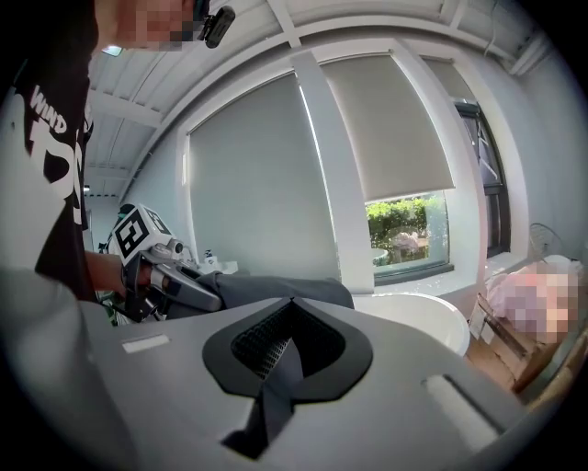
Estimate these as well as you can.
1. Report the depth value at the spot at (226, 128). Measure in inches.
The depth is 46.3 inches.
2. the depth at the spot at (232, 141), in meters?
The depth is 1.161 meters.
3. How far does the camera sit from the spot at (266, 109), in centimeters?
The camera is 102.6 centimeters from the spot at (266, 109).
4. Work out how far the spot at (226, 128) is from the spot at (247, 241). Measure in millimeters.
It's about 1209 millimeters.
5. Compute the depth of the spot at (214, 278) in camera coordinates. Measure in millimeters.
It's roughly 178 millimeters from the lens.
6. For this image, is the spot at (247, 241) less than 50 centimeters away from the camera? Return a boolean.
false
